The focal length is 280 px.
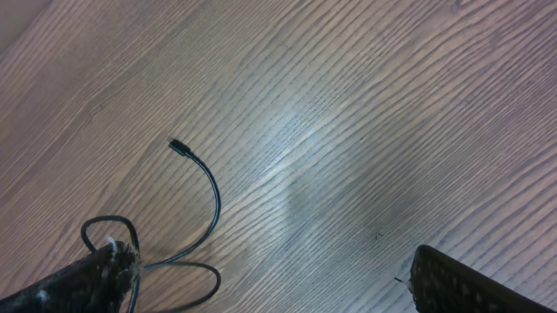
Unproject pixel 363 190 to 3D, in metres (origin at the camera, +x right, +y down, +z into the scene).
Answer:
(0.092, 0.038, 0.299)

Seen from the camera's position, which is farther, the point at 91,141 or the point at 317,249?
the point at 91,141

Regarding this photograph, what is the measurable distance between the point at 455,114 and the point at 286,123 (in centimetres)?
17.4

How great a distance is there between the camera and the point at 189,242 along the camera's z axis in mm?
332

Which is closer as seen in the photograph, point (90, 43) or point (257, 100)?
point (257, 100)

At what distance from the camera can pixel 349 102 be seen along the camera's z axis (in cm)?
30.5

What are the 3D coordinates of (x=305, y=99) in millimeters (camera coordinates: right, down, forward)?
(32, -62, 314)

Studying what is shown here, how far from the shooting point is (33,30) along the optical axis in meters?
0.388

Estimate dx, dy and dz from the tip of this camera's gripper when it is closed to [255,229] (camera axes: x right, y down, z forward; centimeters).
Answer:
(-2.3, 4.8, 22.3)

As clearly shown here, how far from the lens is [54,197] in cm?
36.9

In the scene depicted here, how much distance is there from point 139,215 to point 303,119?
23.0cm

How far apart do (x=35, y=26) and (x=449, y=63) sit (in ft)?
1.732

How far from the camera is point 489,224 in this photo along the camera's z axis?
0.276 metres

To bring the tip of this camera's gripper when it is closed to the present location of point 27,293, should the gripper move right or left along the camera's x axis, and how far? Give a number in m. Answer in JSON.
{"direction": "left", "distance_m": 0.054}

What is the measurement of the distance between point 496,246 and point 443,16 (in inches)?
9.37

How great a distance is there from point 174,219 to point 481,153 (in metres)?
0.341

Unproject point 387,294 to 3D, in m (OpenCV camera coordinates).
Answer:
(0.116, 0.144, 0.290)

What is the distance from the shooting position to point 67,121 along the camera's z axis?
371mm

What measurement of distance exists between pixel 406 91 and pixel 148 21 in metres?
0.322

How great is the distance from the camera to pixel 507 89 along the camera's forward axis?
0.278 meters

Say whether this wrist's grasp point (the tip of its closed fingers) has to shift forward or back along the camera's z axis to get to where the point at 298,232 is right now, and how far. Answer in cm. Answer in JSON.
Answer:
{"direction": "forward", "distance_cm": 21.4}

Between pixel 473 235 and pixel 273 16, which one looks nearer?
pixel 473 235

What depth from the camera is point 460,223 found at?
0.280 m

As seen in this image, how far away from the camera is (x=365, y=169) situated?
11.78 inches

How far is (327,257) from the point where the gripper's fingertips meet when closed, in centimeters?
22.8
